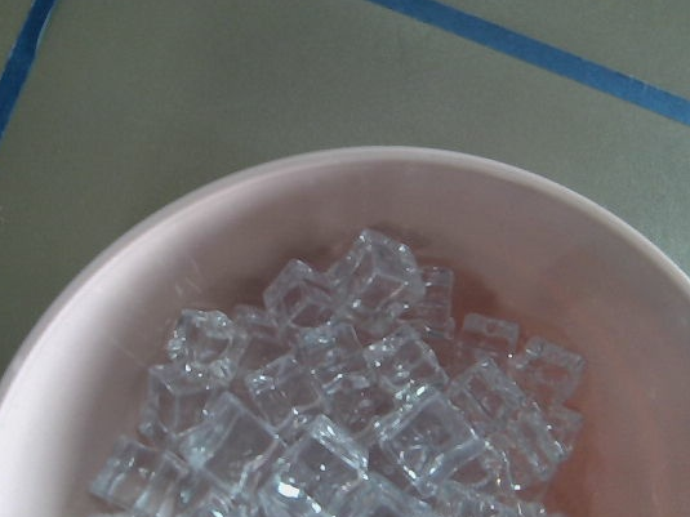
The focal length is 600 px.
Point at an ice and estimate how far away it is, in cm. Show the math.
Location: (231, 442)
Opposite edges: (205, 472), (255, 417)
Apparent size = √((255 − 205)² + (472 − 417)²) = 74 px
True size ≈ 2.3 cm
Distance from the camera = focal length × true size / apparent size = 600 × 2.3 / 74 = 18.6 cm
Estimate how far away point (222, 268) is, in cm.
19.1
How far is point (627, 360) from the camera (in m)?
0.176
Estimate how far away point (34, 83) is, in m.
0.240
